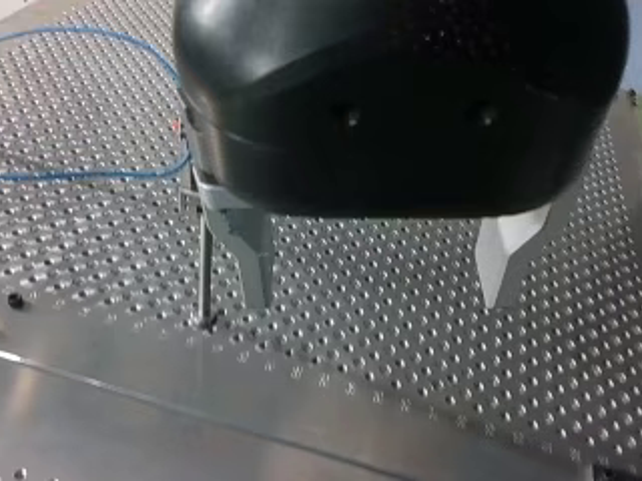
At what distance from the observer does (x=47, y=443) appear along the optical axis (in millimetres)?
366

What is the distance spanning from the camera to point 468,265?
55.0 cm

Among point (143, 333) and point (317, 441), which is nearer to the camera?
point (317, 441)

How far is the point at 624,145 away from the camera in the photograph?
0.775 meters

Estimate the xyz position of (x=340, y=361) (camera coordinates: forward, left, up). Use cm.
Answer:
(44.6, -1.4, -8.9)

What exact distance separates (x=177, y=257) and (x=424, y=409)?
23.0cm

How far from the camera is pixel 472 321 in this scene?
0.497 meters

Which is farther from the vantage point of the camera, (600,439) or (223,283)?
(223,283)

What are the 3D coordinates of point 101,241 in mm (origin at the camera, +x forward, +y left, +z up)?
(502, 179, -1)

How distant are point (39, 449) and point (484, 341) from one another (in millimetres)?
323

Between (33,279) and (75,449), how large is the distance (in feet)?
0.496

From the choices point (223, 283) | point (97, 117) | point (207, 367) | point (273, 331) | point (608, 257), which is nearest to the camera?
point (207, 367)

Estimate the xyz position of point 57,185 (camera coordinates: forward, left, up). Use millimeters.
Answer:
(545, 233, 49)

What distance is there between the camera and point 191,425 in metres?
0.389

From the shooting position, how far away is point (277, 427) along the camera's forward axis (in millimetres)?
397

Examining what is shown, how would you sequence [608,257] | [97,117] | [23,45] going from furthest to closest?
[23,45] → [97,117] → [608,257]

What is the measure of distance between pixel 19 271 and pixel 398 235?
1.040 ft

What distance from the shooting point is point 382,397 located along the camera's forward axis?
1.402 ft

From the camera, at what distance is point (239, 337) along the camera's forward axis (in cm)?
45.1

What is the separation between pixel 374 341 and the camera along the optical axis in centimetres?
46.5

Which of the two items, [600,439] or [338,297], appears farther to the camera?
[338,297]

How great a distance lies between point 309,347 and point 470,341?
0.425 ft

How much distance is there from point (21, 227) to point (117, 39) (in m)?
0.364
